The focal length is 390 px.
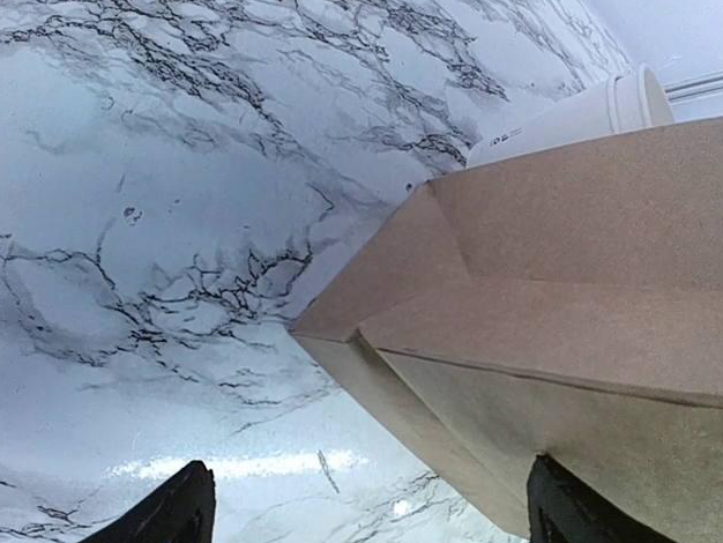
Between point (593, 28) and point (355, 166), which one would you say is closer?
point (355, 166)

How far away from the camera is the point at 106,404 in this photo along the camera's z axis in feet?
0.417

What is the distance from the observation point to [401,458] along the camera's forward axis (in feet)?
0.666

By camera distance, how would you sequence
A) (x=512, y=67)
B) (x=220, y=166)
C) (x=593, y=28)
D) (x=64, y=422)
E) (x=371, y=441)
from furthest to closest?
(x=593, y=28)
(x=512, y=67)
(x=371, y=441)
(x=220, y=166)
(x=64, y=422)

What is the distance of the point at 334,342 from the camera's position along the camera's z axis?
0.153 m

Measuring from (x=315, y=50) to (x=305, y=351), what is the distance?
0.157 meters

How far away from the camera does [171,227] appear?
147mm

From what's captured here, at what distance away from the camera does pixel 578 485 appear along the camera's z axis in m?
0.070

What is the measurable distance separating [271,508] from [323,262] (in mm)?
123

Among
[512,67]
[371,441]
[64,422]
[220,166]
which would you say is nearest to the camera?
[64,422]

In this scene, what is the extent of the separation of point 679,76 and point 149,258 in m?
0.957

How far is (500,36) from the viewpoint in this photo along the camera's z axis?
287 millimetres

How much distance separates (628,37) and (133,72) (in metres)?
0.784

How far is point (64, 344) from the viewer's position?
0.120 metres

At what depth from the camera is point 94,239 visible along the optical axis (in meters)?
0.129

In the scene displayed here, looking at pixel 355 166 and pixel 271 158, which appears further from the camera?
pixel 355 166

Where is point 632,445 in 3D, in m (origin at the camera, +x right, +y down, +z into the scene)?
(0.056, 0.036, 0.062)

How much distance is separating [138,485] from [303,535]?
3.47 inches

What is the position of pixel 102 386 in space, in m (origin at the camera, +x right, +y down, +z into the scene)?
(-0.103, 0.045, 0.127)

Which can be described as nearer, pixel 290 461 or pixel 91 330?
pixel 91 330

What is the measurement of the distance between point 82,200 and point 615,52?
29.01 inches

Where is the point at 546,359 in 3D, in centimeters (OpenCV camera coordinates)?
(4.1, 1.9, 7.8)

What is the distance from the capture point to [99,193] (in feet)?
0.428
